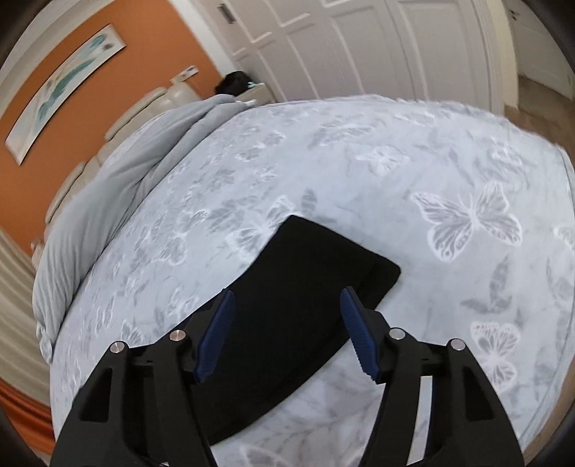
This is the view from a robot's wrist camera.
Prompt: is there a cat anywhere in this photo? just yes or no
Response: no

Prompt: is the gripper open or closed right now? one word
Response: open

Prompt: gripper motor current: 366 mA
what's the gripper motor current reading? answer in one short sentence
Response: the gripper motor current is 366 mA.

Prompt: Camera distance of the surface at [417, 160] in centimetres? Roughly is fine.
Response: 23 centimetres.

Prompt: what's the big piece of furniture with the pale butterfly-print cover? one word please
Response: bed

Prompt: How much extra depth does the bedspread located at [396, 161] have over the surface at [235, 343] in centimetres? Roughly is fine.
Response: 6 centimetres.

